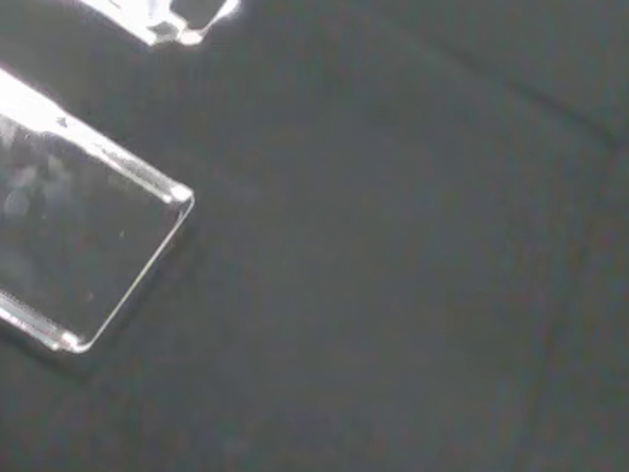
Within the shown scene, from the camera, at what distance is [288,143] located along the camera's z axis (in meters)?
0.52

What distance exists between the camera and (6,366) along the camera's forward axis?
0.41 meters

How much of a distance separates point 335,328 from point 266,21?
0.581 ft

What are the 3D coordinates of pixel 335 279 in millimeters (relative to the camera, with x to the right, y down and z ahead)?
(10, 20, 486)

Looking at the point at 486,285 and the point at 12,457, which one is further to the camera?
the point at 486,285

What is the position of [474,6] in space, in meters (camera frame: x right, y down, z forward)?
(0.091, -0.132, 0.615)

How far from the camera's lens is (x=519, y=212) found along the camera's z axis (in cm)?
54.6

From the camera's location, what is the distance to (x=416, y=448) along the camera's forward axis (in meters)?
0.46

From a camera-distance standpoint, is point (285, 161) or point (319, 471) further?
point (285, 161)

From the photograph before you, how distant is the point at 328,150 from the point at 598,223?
0.495ft

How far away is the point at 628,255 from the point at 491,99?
0.363 feet

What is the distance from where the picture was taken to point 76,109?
485mm

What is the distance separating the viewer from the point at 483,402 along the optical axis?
1.575 feet

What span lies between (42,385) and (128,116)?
0.14 metres

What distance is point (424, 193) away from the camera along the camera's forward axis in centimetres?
53.1

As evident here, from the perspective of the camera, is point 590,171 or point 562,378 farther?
point 590,171

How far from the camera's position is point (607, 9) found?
0.65 meters

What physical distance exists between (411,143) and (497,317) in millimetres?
102

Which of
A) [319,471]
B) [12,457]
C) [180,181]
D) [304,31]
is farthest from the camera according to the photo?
[304,31]

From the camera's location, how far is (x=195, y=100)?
20.17 inches

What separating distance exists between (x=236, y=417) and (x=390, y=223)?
133 millimetres

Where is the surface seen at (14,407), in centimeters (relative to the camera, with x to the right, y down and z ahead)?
(-11.7, 6.7, 40.5)

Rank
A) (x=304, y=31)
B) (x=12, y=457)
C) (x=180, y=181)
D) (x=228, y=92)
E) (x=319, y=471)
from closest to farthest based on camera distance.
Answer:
(x=12, y=457) < (x=319, y=471) < (x=180, y=181) < (x=228, y=92) < (x=304, y=31)
